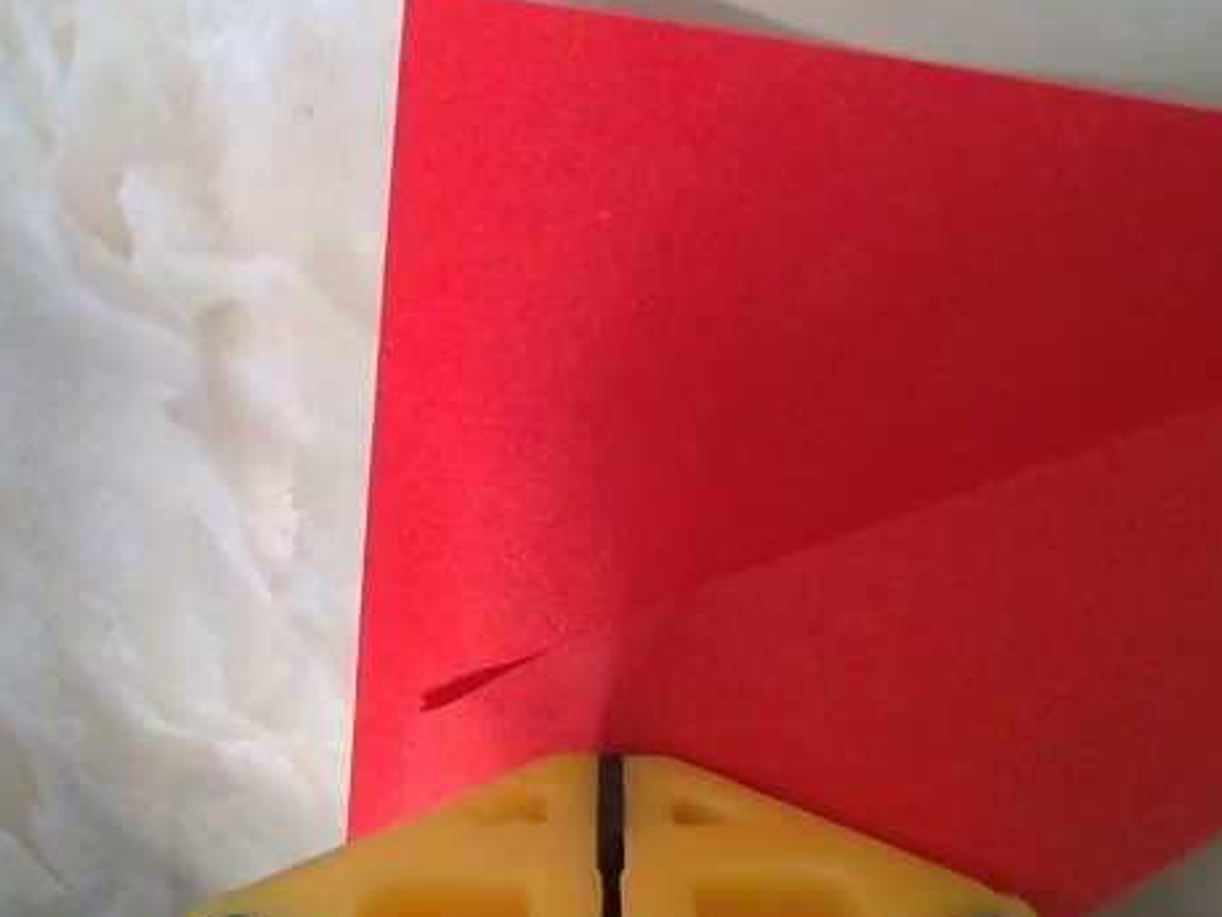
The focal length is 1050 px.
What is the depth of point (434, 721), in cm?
10.1
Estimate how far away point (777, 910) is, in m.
0.072
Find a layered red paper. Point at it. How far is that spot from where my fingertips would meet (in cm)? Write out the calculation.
Where the fingertips would meet: pixel (618, 807), depth ≈ 9.3 cm
Layered red paper: pixel (933, 453), depth ≈ 6.8 cm
Ahead = object depth - fingertip depth = 6.8 - 9.3 = -2.5 cm
Right of the fingertips ≈ 2.0 cm
Down from the fingertips ≈ -3.3 cm
Straight-line distance = √(ahead² + right² + down²) = √((-2.5)² + 2.0² + (-3.3)²) = 4.6 cm
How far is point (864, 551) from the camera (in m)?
0.073
